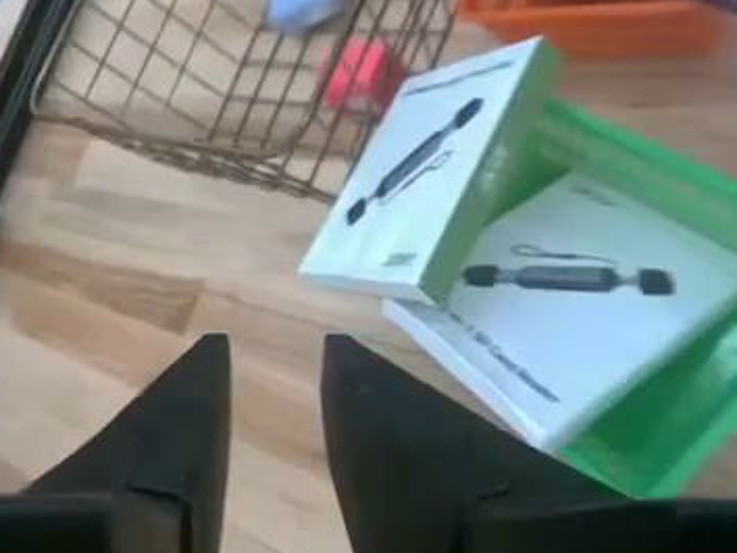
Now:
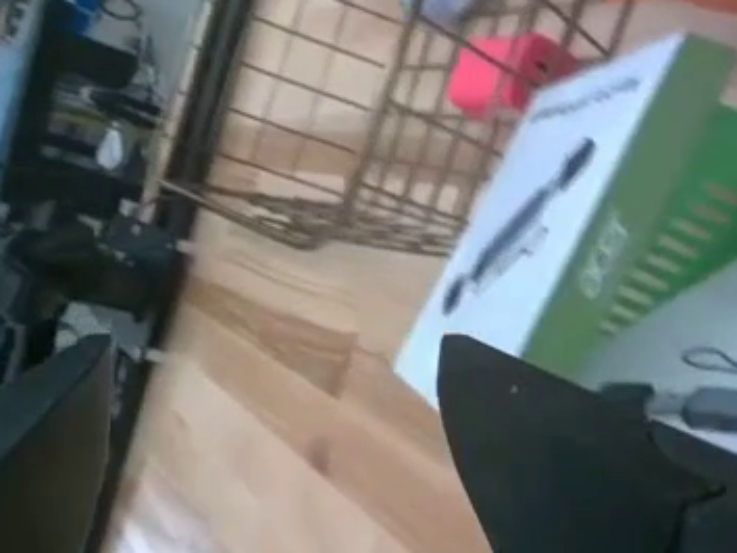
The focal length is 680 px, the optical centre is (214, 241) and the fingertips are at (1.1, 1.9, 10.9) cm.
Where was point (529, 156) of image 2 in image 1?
[412, 116]
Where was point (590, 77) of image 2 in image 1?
[459, 65]
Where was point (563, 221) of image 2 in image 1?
[464, 146]
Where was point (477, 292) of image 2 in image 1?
[382, 202]
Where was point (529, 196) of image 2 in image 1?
[426, 137]
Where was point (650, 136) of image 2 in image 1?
[522, 97]
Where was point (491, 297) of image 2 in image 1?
[400, 201]
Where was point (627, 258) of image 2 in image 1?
[508, 172]
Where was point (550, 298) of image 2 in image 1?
[463, 193]
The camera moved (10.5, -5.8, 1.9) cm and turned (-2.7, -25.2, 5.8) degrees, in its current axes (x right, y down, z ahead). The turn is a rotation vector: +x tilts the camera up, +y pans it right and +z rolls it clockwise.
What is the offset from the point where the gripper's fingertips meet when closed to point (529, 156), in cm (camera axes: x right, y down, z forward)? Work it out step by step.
Match in image 1: (412, 116)
Lens distortion: small
With the camera's turn undone = (412, 116) rotated by (2.7, 25.2, -5.8) degrees = (797, -1)
Parallax in x = 797 - 529 = 268 px
Pixels from centre = 797 - 214 = 583 px
Depth = (focal length * move right - pixels from centre * move ahead) / parallax = (680 * 10.5 - 583 * 1.9) / 268 = (7140 - 1107.7) / 268 = 6032.3 / 268 = 22.5 cm
Right of the camera = (x - centre x) * depth / focal length = (529 - 214) * 22.5 / 680 = 10.4 cm
Down from the camera = (y - centre y) * depth / focal length = (156 - 241) * 22.5 / 680 = -2.8 cm
From the fingertips = (right, down, depth) - fingertips = (10.4, -2.8, 22.5) - (1.1, 1.9, 10.9) = (9.3, -4.7, 11.6) cm
Would closing now pinch that exact spot? no
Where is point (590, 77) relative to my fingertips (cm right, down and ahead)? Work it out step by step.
Match in image 1: (459, 65)
Lens distortion: small
With the camera's turn undone = (459, 65) rotated by (2.7, 25.2, -5.8) degrees = (871, -85)
Parallax in x = 871 - 590 = 281 px
Pixels from centre = 871 - 214 = 657 px
Depth = (focal length * move right - pixels from centre * move ahead) / parallax = (680 * 10.5 - 657 * 1.9) / 281 = (7140 - 1248.3) / 281 = 5891.7 / 281 = 21.0 cm
Right of the camera = (x - centre x) * depth / focal length = (590 - 214) * 21.0 / 680 = 11.6 cm
Down from the camera = (y - centre y) * depth / focal length = (77 - 241) * 21.0 / 680 = -5.1 cm
From the fingertips = (right, down, depth) - fingertips = (11.6, -5.1, 21.0) - (1.1, 1.9, 10.9) = (10.5, -7.0, 10.1) cm
Would closing now pinch that exact spot? no
